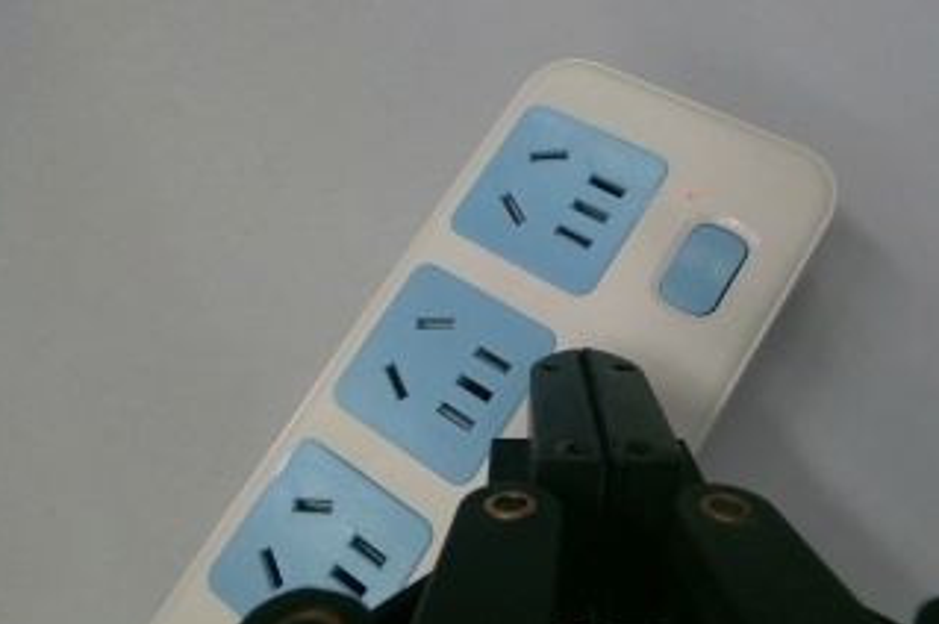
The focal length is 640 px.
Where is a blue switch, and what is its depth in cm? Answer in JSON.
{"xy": [710, 254], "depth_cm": 12.0}
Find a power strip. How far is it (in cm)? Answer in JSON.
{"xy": [625, 228], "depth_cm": 12.5}
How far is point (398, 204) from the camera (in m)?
0.171
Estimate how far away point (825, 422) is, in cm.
13.6
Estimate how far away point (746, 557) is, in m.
0.060
